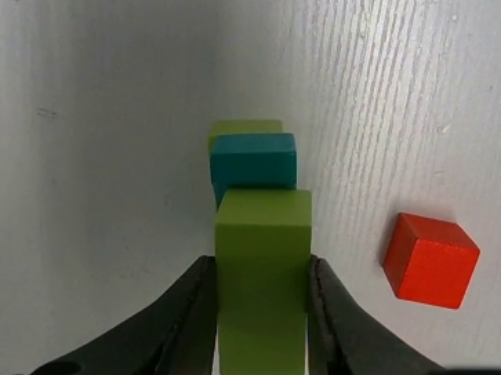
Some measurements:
Would taping a card over the left half of the image leave the red cube seen at (429, 262) mostly uncovered?
yes
In pixel coordinates, is x of the lime-green block seen at (264, 225) minus x of the red cube seen at (429, 262) positive or negative?
negative
